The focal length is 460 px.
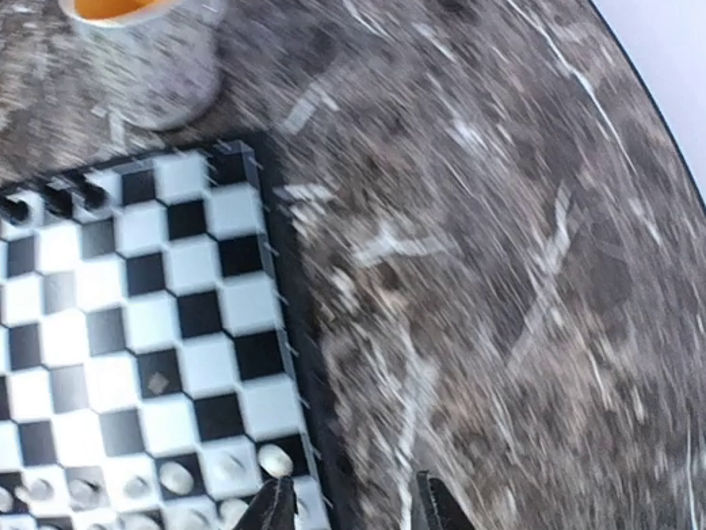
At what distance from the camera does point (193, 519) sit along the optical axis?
0.763ft

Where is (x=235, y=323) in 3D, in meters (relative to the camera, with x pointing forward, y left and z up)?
(0.275, 0.072, -0.035)

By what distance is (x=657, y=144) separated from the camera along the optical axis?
0.388m

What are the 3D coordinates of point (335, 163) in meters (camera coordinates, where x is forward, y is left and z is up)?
(0.333, 0.013, 0.074)

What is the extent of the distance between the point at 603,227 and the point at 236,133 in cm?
30.0

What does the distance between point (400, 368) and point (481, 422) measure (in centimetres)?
6.8

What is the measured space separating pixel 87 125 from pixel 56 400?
0.211 meters

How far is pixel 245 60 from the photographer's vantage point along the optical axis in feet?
1.152

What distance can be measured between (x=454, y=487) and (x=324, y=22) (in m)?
0.385

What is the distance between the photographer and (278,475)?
24.8 cm

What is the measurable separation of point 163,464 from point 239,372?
2.92 inches

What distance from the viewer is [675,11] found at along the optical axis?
359mm

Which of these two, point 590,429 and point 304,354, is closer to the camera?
point 304,354

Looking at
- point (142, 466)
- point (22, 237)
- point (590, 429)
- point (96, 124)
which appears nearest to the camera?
point (142, 466)

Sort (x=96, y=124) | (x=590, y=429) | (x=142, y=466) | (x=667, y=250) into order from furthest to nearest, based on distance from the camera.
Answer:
(x=667, y=250) > (x=96, y=124) > (x=590, y=429) > (x=142, y=466)

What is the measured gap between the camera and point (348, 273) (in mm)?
310

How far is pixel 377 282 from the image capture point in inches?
12.22

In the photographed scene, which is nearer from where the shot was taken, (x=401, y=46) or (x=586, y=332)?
(x=586, y=332)

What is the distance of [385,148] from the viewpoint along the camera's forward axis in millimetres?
342

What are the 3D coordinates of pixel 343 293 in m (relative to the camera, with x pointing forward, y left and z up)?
(0.305, 0.006, -0.019)

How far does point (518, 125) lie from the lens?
1.201 ft

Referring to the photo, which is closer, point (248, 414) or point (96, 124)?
point (248, 414)

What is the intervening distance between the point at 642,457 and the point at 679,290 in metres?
0.150
